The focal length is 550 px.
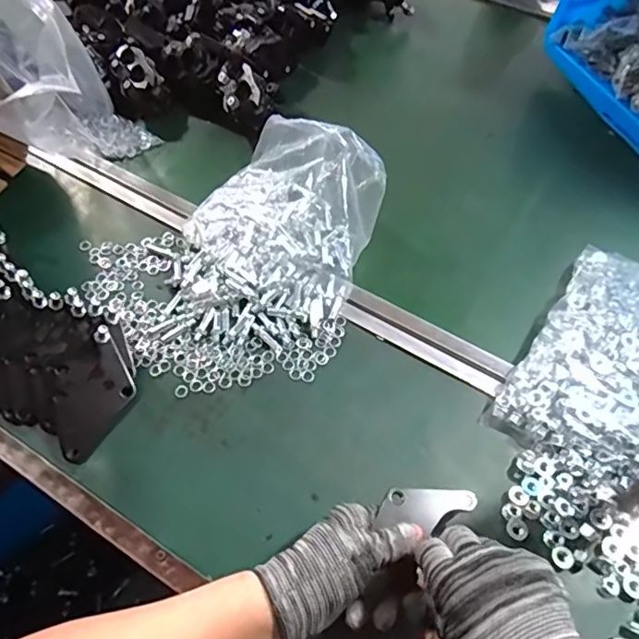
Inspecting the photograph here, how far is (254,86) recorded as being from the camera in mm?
689

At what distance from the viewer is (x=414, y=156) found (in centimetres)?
68.2

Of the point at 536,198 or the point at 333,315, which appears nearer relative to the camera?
the point at 333,315

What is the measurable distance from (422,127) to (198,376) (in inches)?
17.39

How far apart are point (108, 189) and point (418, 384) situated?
423 mm

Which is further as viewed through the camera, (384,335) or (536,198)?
(536,198)

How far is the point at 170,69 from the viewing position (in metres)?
0.716

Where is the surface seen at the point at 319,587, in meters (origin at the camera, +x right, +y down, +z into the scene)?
(0.000, 0.178, 0.364)

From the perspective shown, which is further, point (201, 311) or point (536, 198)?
point (536, 198)

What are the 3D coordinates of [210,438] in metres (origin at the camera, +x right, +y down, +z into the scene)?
(-0.100, 0.109, 0.505)

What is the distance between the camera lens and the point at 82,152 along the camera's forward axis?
676mm

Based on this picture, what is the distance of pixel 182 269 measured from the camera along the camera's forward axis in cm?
58.3

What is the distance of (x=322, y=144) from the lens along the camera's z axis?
581 mm

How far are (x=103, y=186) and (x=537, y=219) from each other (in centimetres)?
50.9

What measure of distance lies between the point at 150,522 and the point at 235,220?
31.3 centimetres

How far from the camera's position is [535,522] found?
458mm

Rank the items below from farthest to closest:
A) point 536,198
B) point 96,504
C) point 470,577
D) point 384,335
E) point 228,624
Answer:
1. point 536,198
2. point 384,335
3. point 96,504
4. point 228,624
5. point 470,577

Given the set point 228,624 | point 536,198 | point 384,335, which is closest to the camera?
point 228,624

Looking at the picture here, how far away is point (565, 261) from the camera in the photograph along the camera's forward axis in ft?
1.982

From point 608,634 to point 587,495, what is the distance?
0.102m

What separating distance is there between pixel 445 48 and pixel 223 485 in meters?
0.726

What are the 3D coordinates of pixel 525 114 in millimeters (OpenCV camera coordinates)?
(282, -280, 749)

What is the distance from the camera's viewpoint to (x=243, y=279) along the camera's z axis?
0.572 metres
